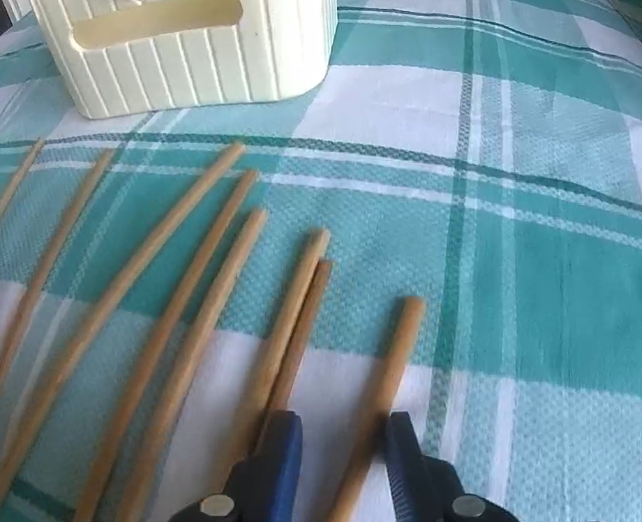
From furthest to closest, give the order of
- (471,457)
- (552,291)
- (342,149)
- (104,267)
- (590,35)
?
(590,35)
(342,149)
(104,267)
(552,291)
(471,457)

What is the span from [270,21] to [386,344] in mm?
152

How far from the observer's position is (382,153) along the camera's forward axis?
186mm

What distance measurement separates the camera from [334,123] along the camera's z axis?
0.201 meters

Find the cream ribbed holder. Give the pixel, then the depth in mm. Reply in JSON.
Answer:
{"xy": [207, 36], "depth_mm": 184}

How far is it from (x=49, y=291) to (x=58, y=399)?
0.167 ft

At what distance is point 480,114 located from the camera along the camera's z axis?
0.200m

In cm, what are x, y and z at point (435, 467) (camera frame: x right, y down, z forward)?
(2.5, 4.6, 8.5)

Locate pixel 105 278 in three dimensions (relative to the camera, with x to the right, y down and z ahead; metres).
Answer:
(-0.088, 0.005, 0.159)

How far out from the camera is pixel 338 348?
13.6cm

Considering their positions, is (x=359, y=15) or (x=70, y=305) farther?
(x=359, y=15)

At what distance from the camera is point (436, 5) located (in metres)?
0.287

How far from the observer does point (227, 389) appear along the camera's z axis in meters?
0.130

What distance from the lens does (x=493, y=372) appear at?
0.127m

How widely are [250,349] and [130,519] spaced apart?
69mm

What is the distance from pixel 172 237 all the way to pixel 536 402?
0.148 m

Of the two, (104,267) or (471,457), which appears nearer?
(471,457)

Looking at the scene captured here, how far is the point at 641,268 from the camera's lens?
5.67 inches

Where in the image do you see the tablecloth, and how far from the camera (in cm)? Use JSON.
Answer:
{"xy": [592, 247], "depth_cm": 15.2}
